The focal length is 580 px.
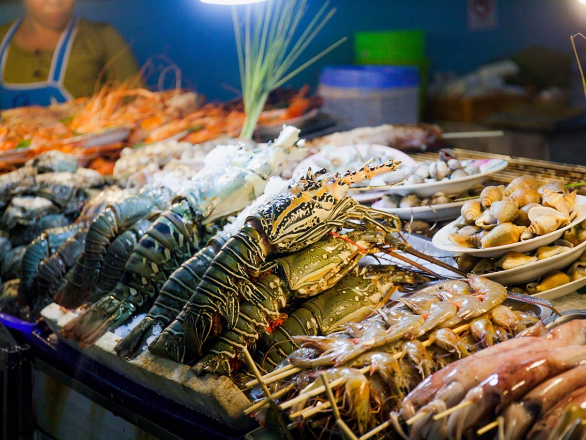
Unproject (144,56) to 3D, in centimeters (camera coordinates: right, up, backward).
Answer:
(-163, 179, -639)

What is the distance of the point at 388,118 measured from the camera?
17.6ft

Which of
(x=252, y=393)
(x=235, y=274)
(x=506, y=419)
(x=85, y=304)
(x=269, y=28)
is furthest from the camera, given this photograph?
(x=269, y=28)

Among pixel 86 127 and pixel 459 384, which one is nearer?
pixel 459 384

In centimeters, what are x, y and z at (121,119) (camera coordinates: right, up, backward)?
(-149, 87, -506)

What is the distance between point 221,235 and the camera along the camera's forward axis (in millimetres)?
2285

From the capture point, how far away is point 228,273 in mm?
2070

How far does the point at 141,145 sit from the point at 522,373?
3.88 meters

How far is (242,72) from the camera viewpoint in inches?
215

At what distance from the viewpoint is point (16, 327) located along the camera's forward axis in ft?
9.55

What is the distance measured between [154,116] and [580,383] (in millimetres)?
4511

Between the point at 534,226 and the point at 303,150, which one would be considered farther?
the point at 303,150

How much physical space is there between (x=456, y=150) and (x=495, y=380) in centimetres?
268

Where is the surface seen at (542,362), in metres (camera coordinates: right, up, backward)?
(0.59, -0.34, -1.37)

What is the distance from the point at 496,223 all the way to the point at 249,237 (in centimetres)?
94

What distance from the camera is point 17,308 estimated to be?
10.3 ft

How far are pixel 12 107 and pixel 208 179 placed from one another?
423 cm

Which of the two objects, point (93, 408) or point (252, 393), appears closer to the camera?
point (252, 393)

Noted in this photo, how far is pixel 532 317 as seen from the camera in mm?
1756

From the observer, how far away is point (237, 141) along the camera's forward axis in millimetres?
4127

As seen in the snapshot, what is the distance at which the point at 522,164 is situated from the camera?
3.41m

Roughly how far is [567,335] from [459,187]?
1.33 m

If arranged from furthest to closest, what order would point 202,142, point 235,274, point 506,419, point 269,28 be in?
point 269,28 → point 202,142 → point 235,274 → point 506,419
